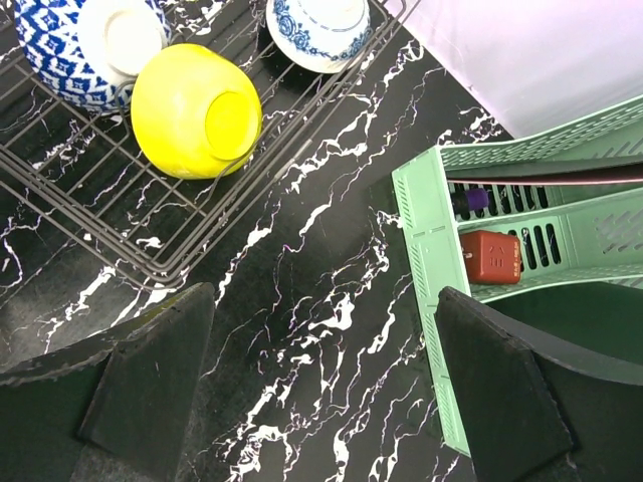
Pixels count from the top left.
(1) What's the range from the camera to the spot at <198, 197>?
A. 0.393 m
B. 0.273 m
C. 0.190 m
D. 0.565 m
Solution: A
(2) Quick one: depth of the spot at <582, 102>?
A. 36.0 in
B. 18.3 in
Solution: B
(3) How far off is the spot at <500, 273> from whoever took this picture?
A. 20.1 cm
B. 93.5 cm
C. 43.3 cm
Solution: C
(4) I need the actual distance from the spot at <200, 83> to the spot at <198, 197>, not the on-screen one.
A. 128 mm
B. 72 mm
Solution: A
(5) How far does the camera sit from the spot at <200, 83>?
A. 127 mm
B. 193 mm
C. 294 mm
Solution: C
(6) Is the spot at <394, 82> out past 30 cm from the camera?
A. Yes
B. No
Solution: A
